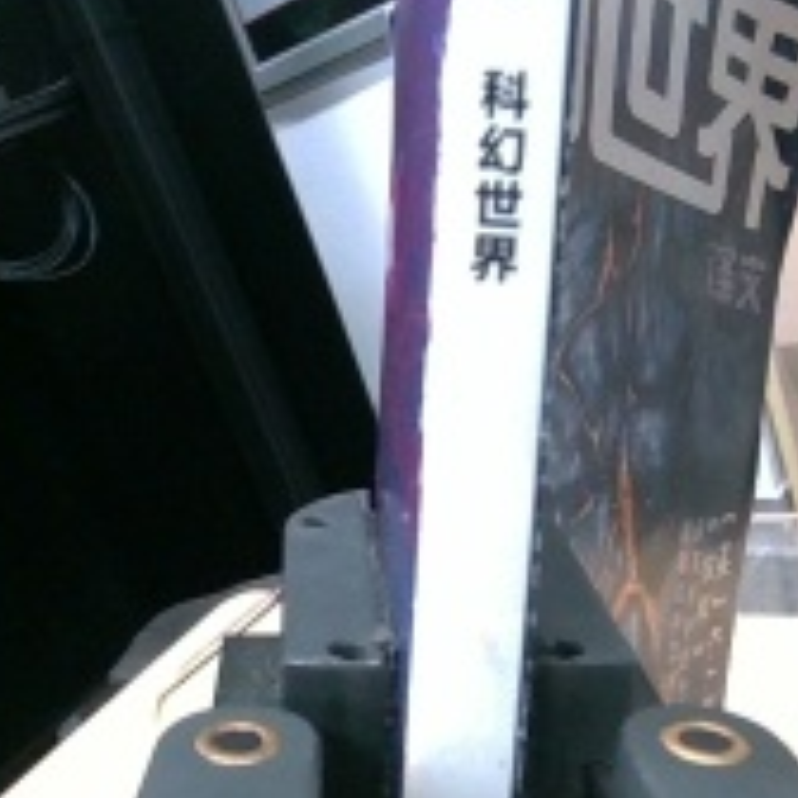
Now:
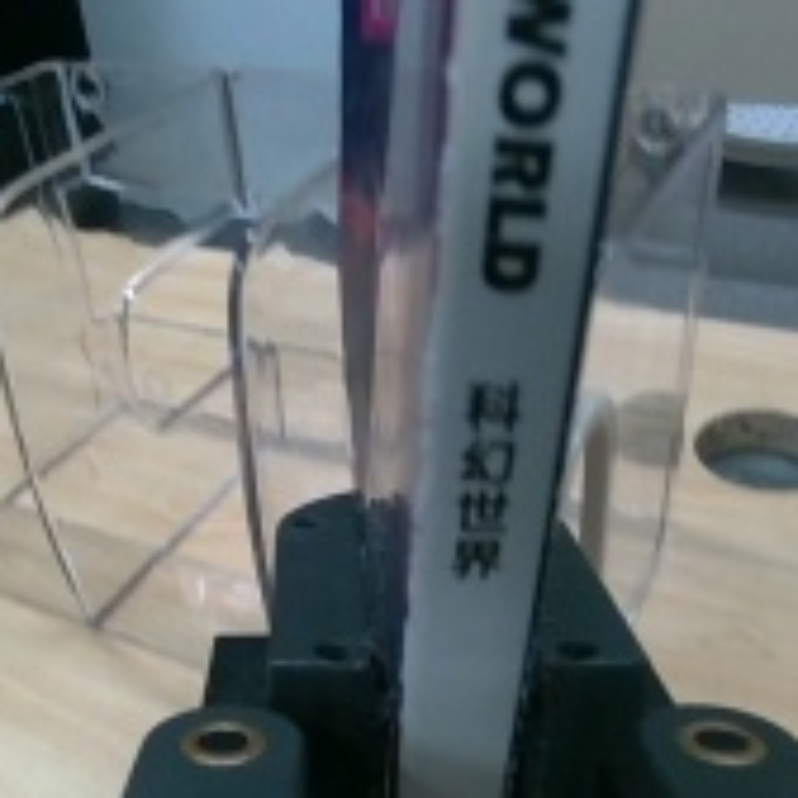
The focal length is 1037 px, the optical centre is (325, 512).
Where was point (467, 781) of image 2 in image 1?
moved
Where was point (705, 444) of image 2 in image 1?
out of view
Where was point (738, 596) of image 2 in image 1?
out of view
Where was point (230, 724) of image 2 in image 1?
on the gripper
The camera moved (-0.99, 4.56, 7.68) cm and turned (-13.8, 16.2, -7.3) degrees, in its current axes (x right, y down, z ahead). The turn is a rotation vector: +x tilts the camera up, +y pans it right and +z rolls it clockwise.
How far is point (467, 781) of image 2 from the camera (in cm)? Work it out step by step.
In image 1: it moved, so can't triangulate
Estimated depth ≈ 7.4 cm
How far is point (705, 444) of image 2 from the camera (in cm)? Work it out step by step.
In image 1: out of view, so can't triangulate
Estimated depth ≈ 37.9 cm
